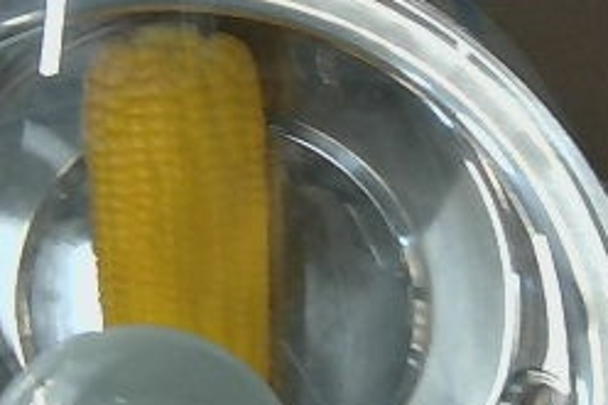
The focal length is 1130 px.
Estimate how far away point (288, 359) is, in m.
0.342
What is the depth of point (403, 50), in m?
0.258
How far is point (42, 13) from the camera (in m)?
0.258
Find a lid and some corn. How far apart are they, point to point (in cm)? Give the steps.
Lid: at (234, 136), depth ~ 29.4 cm
Corn: at (172, 99), depth ~ 29.0 cm
Gap across the image ~ 1.8 cm
Depth gap = 29.4 - 29.0 = 0.4 cm
Distance = sqrt(gap across the image**2 + depth gap**2) = sqrt(1.8**2 + 0.4**2) = 1.8 cm
